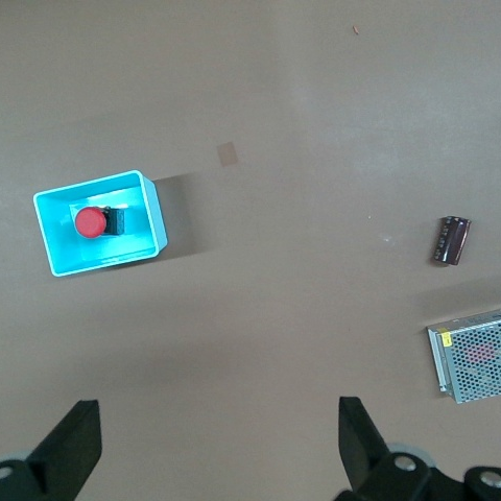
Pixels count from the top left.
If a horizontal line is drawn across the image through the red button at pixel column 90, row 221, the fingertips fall below it.
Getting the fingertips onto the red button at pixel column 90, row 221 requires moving 0.18 m to the left, 0.07 m up and 0.34 m forward.
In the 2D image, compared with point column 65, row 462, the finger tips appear higher.
